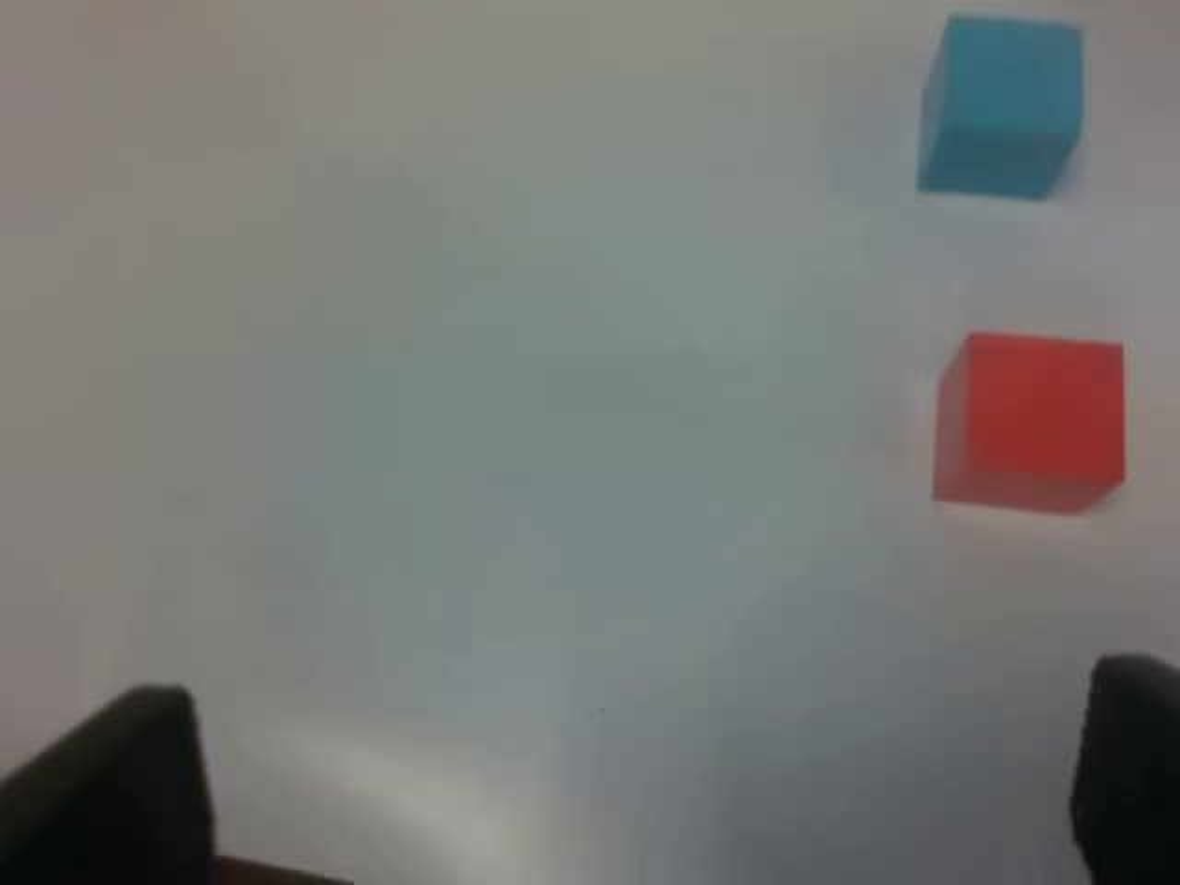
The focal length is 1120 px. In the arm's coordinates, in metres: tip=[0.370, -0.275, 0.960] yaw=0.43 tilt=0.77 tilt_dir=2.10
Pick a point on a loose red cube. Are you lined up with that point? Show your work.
Loose red cube: at (1029, 419)
Where the gripper would land if it went straight down: (651, 816)
Gap right in the picture: about 0.105 m
Gap up in the picture: about 0.098 m
Picture right, in the arm's axes = (cos(yaw), sin(yaw)) = (cos(0.43), sin(0.43)) = (0.909, 0.417)
Picture up, in the arm's axes = (-sin(yaw), cos(yaw)) = (-0.417, 0.909)
Move = gap right * picture right + gap up * picture up = 0.105 * (0.909, 0.417) + 0.098 * (-0.417, 0.909) = (0.055, 0.133) m
Goal = tip + move = (0.370, -0.275) + (0.055, 0.133) = (0.425, -0.142) m
Length of the move = sqrt(0.055^2 + 0.133^2) = 0.144 m
Lined up (within 0.02 m)? 0.144 >= 0.02, so no
